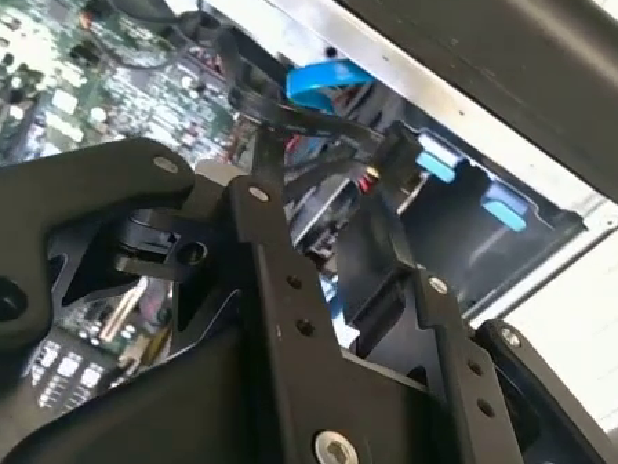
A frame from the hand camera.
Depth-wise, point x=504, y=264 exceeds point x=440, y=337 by 11.2 cm.
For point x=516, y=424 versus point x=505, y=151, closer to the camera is point x=516, y=424.
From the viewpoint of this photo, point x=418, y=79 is 15.4 cm away.
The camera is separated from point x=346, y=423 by 7.2 cm.
